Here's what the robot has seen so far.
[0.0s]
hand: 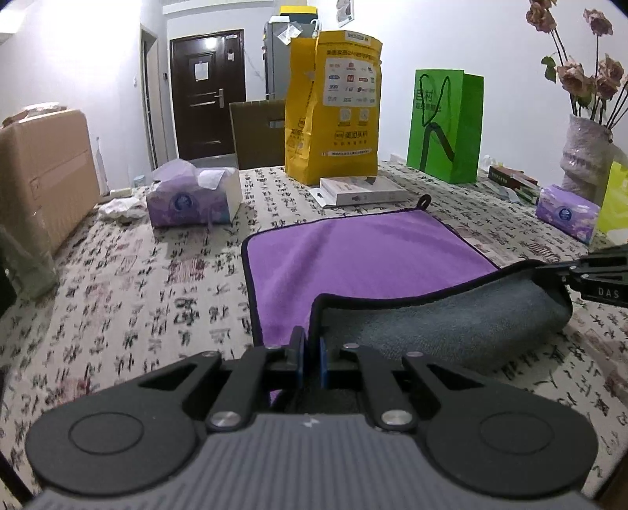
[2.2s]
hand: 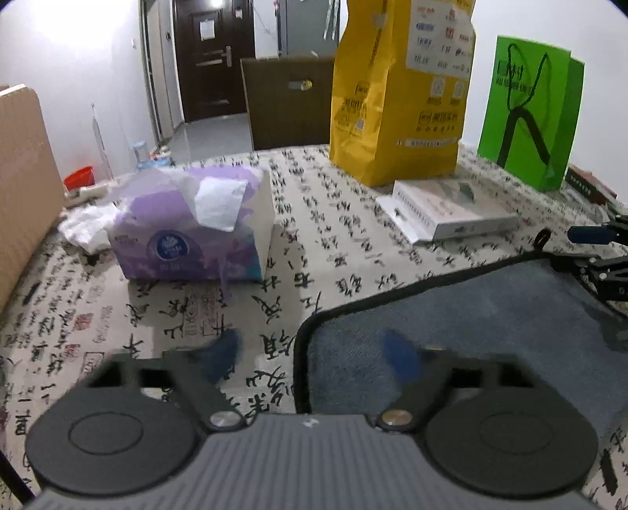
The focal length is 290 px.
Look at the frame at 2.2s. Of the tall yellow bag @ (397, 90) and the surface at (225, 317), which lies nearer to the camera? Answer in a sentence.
The surface at (225, 317) is closest.

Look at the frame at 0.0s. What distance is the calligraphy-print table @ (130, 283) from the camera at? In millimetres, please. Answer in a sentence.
It's 294 millimeters away.

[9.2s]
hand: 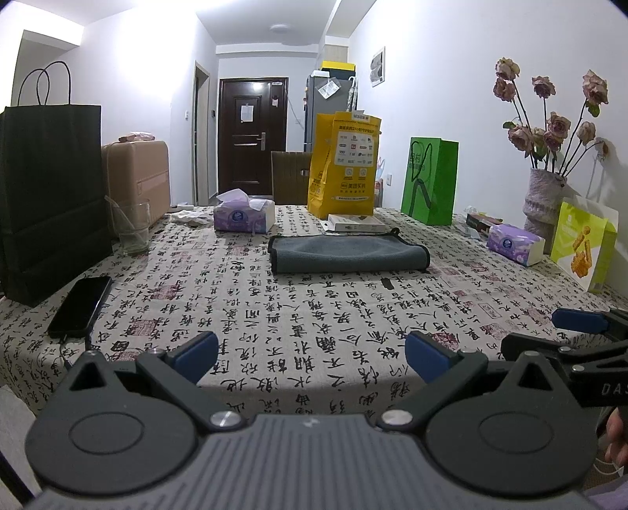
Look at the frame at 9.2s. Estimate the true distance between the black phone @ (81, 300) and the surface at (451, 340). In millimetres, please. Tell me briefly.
About 523 millimeters.

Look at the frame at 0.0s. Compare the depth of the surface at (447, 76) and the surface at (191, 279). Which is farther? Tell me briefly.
Looks like the surface at (447, 76).

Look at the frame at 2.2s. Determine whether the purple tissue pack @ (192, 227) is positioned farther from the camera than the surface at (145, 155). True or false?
false

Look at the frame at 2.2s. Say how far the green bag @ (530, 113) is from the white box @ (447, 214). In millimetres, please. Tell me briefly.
Approximately 336 millimeters.

